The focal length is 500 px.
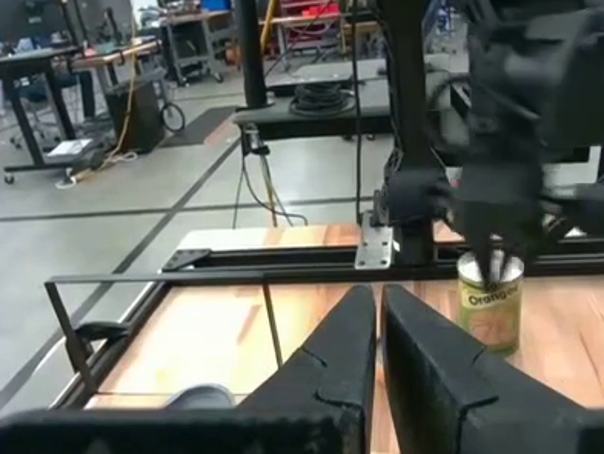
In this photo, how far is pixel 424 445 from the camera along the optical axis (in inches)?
2.80

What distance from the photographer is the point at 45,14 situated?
373.3cm

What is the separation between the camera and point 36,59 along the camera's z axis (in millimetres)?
3725

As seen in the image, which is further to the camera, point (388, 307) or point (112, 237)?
point (112, 237)

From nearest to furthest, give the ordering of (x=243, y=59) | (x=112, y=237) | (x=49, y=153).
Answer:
(x=243, y=59) < (x=112, y=237) < (x=49, y=153)

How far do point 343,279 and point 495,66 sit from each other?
16.26 inches

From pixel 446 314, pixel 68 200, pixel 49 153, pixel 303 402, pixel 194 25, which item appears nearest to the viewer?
pixel 303 402

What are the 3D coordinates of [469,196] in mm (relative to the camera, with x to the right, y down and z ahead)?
(126, -23, 367)

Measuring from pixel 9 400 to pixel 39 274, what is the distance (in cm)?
99.2

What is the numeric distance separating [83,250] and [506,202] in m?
2.872

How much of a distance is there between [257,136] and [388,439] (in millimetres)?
778

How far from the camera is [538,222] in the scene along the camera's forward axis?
362mm

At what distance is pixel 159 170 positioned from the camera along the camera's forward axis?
3.975 m

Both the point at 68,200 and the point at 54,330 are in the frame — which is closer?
the point at 54,330

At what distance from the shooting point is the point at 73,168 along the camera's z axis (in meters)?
4.102

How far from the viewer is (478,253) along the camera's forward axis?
1.310ft

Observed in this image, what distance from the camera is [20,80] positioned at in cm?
416.0

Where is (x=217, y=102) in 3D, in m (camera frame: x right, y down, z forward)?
(-0.924, -1.378, 5.546)

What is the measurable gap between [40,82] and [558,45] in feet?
15.428

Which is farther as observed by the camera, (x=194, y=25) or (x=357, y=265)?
(x=194, y=25)

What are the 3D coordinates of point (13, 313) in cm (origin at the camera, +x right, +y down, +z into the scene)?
(-132.4, 39.5, 236.2)

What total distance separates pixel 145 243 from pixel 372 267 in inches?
92.07

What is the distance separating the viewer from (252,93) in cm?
108.2
